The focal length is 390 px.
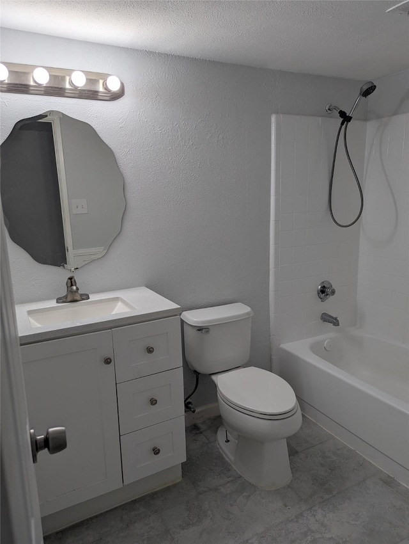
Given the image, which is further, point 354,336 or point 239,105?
point 354,336

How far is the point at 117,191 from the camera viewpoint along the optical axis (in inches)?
80.4

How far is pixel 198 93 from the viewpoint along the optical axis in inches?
85.4

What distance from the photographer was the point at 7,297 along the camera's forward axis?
25.1 inches

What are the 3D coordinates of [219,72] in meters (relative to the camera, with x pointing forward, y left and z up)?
(2.21, -0.09, 1.13)

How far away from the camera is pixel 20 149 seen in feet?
5.92

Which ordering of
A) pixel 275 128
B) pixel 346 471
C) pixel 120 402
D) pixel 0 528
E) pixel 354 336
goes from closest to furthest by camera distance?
pixel 0 528 < pixel 120 402 < pixel 346 471 < pixel 275 128 < pixel 354 336

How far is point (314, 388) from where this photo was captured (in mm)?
2420

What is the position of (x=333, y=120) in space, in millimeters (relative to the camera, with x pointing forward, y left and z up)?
(2600, -864, 1009)

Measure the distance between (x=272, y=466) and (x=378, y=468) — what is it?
59 cm

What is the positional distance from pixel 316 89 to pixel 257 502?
7.95ft

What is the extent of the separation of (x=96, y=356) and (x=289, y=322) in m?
1.49

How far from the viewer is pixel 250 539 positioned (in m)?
1.66

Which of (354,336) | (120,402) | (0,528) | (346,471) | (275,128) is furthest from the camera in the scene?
(354,336)

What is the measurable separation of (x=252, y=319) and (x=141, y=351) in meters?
1.04

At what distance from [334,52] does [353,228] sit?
120cm

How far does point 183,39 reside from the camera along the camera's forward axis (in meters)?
1.86

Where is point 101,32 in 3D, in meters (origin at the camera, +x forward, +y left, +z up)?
(1.75, 0.46, 1.07)

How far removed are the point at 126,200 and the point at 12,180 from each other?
55cm

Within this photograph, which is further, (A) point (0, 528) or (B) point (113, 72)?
(B) point (113, 72)

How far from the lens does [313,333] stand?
9.21ft

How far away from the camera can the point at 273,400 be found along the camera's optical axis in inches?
74.2
